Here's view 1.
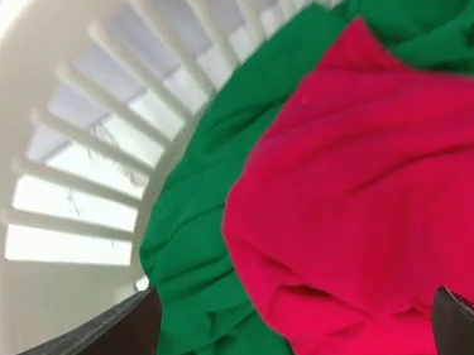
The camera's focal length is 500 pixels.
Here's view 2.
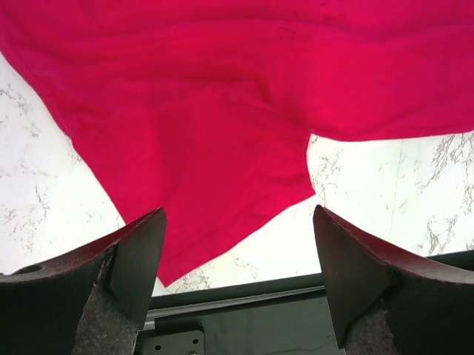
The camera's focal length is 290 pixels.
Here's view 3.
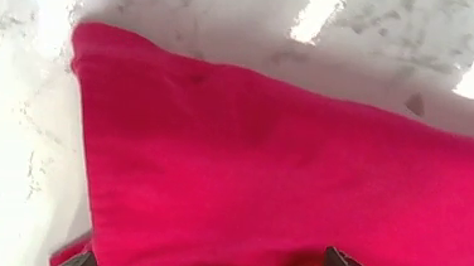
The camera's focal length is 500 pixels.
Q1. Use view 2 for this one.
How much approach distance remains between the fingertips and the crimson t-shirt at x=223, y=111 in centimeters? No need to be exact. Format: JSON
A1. {"result_cm": 14}

